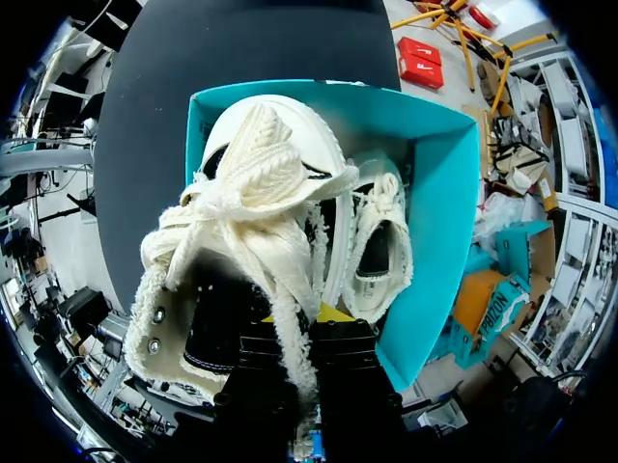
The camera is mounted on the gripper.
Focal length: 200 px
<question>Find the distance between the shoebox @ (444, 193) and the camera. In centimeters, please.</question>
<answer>Around 21.6 cm.</answer>
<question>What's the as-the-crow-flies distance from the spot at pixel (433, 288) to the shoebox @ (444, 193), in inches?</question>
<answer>Around 5.0 in.</answer>
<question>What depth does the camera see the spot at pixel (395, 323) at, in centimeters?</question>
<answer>Around 31.1 cm.</answer>
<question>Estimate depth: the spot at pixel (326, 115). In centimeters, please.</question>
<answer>Around 20.5 cm.</answer>
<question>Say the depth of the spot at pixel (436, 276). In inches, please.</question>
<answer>Around 8.9 in.</answer>
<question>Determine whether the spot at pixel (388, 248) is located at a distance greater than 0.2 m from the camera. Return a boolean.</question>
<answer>True</answer>
